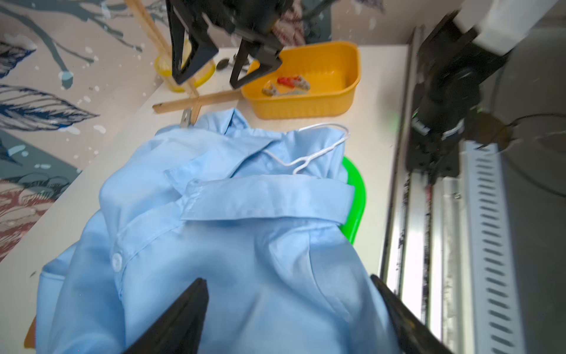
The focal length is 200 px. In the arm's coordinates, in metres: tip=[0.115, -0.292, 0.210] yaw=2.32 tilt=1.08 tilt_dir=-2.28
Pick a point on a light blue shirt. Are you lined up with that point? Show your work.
Light blue shirt: at (193, 231)
Where the gripper would land if lowered straight down: (314, 306)
Offset right in the picture ≈ -0.084 m
Offset up in the picture ≈ 0.044 m
Picture right, in the arm's axes = (cos(yaw), sin(yaw)) = (cos(2.32), sin(2.32)) = (-0.681, 0.732)
Picture up, in the arm's axes = (-sin(yaw), cos(yaw)) = (-0.732, -0.681)
Move = offset right * picture right + offset up * picture up = -0.084 * (-0.681, 0.732) + 0.044 * (-0.732, -0.681) = (0.025, -0.091) m
Target = tip + move = (0.115, -0.292) + (0.025, -0.091) = (0.140, -0.383) m
Length of the move = sqrt(0.025^2 + (-0.091)^2) = 0.094 m
Lined up (within 0.02 m)? 0.094 >= 0.02, so no
